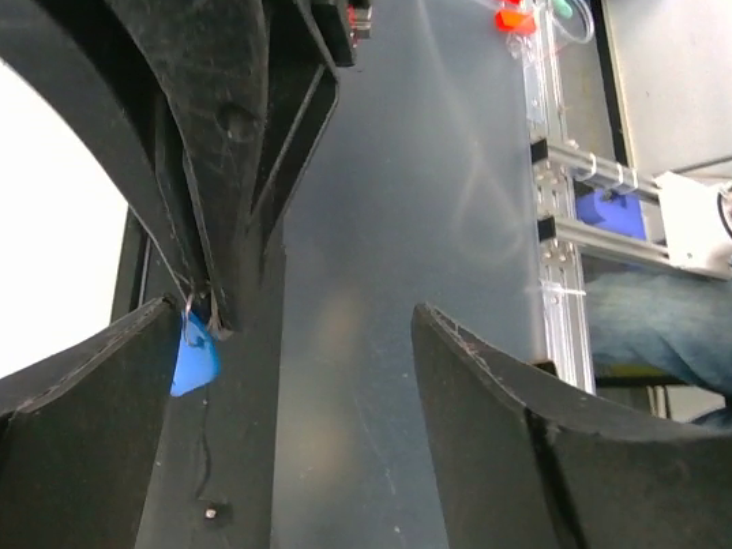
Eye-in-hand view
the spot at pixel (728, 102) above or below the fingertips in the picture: Above
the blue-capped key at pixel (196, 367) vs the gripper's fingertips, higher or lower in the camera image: Lower
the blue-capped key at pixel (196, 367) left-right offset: Left 1.1 inches
